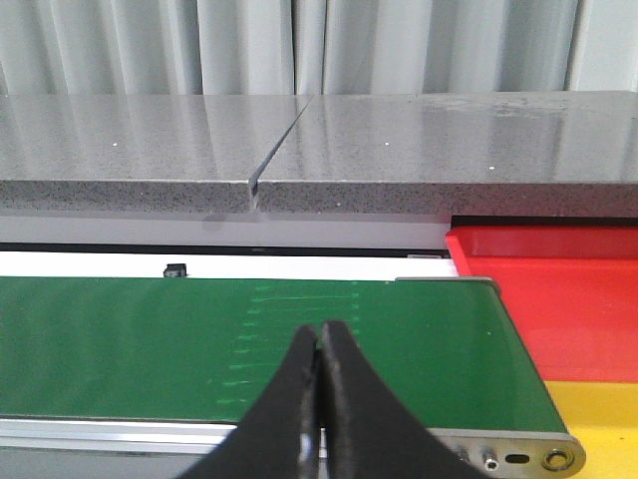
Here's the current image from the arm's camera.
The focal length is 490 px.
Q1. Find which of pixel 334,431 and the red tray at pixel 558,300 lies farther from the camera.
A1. the red tray at pixel 558,300

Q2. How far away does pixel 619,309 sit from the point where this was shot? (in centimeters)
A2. 46.0 cm

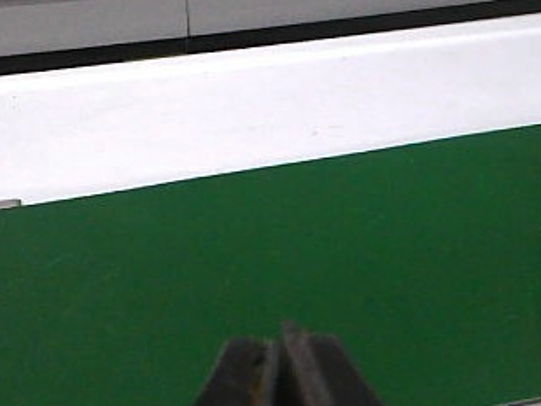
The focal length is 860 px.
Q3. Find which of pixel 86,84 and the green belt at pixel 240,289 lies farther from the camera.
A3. pixel 86,84

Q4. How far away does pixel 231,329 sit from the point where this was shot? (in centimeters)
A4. 35.9 cm

